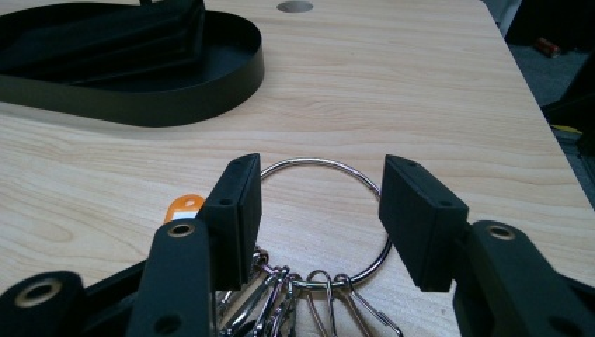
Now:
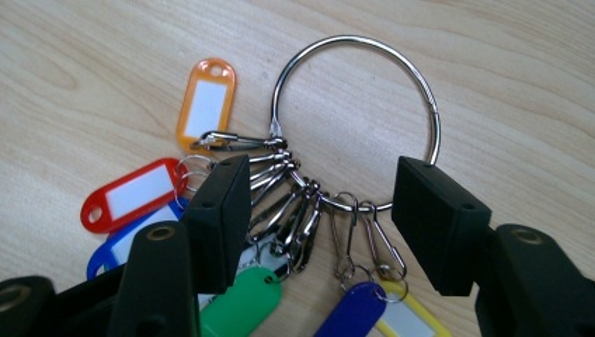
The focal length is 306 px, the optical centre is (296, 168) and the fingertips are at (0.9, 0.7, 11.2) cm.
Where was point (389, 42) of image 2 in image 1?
[326, 157]
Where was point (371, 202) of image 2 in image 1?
[344, 275]
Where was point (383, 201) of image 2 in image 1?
[356, 273]
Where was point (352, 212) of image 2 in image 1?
[328, 288]
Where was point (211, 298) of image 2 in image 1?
out of view
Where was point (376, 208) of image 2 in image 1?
[351, 280]
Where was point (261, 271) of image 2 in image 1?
out of view
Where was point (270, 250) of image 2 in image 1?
out of view
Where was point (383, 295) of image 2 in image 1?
out of view
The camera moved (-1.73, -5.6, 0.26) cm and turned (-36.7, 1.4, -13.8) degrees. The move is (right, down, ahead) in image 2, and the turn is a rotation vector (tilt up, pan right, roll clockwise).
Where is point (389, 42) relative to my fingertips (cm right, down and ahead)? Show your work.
In image 1: (326, 157)
Lens distortion: small
Without the rotation = (326, 157) rotated by (36.7, -1.4, 13.8) degrees = (356, -65)
Shift in y = -65 - 42 = -107 px
Pixels from centre = -65 - 168 = -233 px
Depth = (focal length × move down - pixels from centre × move ahead) / shift = (306 × (-5.6) - (-233) × 0.26) / (-107) = (-1713.6 - (-60.58)) / (-107) = -1653.02 / (-107) = 15.4 cm
Right of the camera = (x - centre x) × depth / focal length = (389 - 296) × 15.4 / 306 = 4.7 cm
Down from the camera = (y - centre y) × depth / focal length = (42 - 168) × 15.4 / 306 = -6.3 cm
From the fingertips = (right, down, depth) - fingertips = (4.7, -6.3, 15.4) - (0.9, 0.7, 11.2) = (3.8, -7.0, 4.2) cm
Between the fingers? no
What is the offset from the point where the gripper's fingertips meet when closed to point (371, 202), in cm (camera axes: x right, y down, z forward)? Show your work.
In image 1: (344, 275)
Lens distortion: small
Without the rotation = (344, 275) rotated by (36.7, -1.4, 13.8) degrees = (333, 81)
Shift in y = 81 - 202 = -121 px
Pixels from centre = 81 - 168 = -87 px
Depth = (focal length × move down - pixels from centre × move ahead) / shift = (306 × (-5.6) - (-87) × 0.26) / (-121) = (-1713.6 - (-22.62)) / (-121) = -1690.98 / (-121) = 14.0 cm
Right of the camera = (x - centre x) × depth / focal length = (371 - 296) × 14.0 / 306 = 3.4 cm
Down from the camera = (y - centre y) × depth / focal length = (202 - 168) × 14.0 / 306 = 1.6 cm
From the fingertips = (right, down, depth) - fingertips = (3.4, 1.6, 14.0) - (0.9, 0.7, 11.2) = (2.5, 0.9, 2.8) cm
Between the fingers? no
